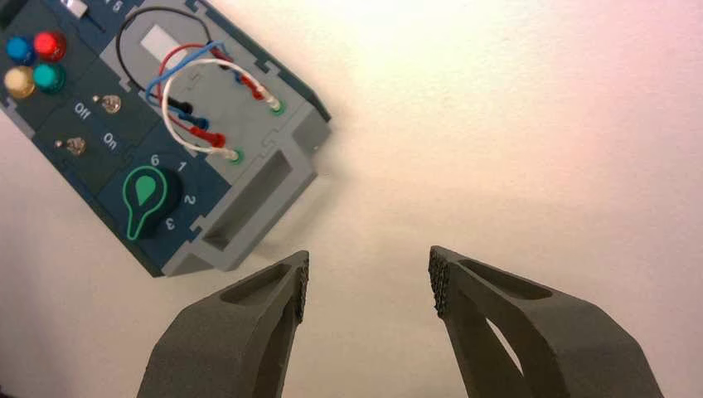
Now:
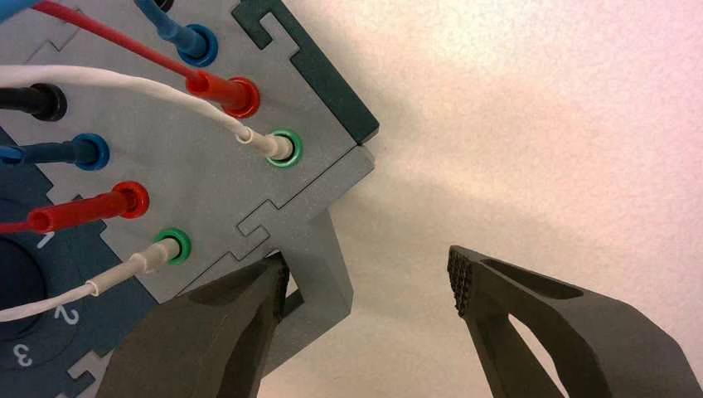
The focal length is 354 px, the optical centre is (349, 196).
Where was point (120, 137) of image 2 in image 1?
[213, 117]
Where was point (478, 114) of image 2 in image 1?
[382, 100]
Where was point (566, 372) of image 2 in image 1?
on the gripper
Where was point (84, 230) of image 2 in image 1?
[198, 158]
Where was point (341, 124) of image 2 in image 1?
[299, 94]
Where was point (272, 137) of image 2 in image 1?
[270, 96]
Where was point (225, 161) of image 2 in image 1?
[255, 117]
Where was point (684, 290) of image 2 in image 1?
[521, 171]
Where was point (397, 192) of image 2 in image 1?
[348, 148]
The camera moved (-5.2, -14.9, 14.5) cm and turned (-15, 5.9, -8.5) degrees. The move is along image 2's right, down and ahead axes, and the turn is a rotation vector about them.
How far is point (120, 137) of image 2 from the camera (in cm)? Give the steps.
Match in image 1: (213, 117)
Lens distortion: small
Without the rotation = (213, 117) rotated by (15, -5.9, 8.5) degrees = (174, -22)
Shift in y = -22 - 137 = -159 px
Pixels from centre = -22 - 196 = -218 px
Depth = (focal length * move down - pixels from centre * move ahead) / shift = (354 * (-14.9) - (-218) * 14.5) / (-159) = (-5274.6 - (-3161)) / (-159) = -2113.6 / (-159) = 13.3 cm
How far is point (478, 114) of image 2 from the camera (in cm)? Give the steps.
Match in image 1: (382, 100)
Lens distortion: small
Without the rotation = (382, 100) rotated by (15, -5.9, 8.5) degrees = (370, -4)
Shift in y = -4 - 114 = -118 px
Pixels from centre = -4 - 196 = -200 px
Depth = (focal length * move down - pixels from centre * move ahead) / shift = (354 * (-14.9) - (-200) * 14.5) / (-118) = (-5274.6 - (-2900)) / (-118) = -2374.6 / (-118) = 20.1 cm
